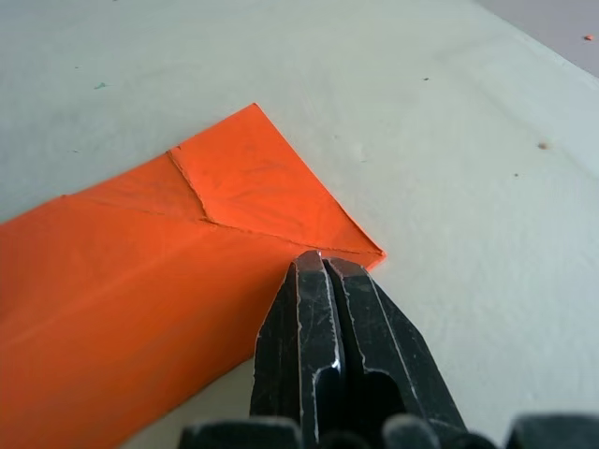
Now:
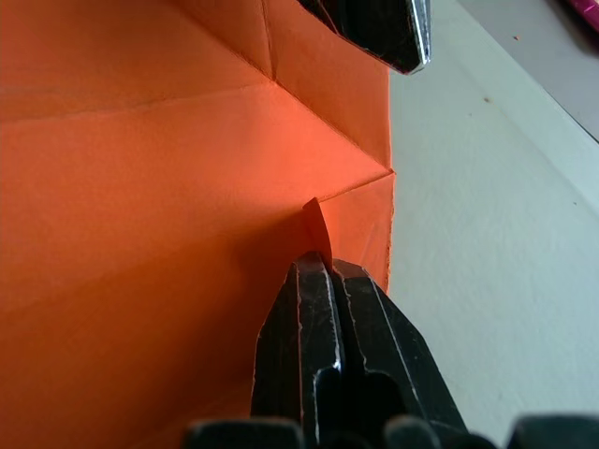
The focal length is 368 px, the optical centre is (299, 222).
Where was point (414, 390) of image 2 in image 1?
on the gripper
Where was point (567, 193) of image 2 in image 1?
out of view
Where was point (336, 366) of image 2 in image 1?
on the gripper
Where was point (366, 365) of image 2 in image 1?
on the gripper
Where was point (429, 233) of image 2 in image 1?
hidden
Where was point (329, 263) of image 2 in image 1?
on the gripper
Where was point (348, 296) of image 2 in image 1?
on the gripper
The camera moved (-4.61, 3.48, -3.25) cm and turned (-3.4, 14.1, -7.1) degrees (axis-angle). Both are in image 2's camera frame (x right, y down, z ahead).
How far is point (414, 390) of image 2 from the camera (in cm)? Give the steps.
Match in image 1: it moves with the camera, so can't triangulate
Depth ≈ 5.6 cm
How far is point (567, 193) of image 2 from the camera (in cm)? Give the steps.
Match in image 1: out of view, so can't triangulate
Depth ≈ 16.3 cm
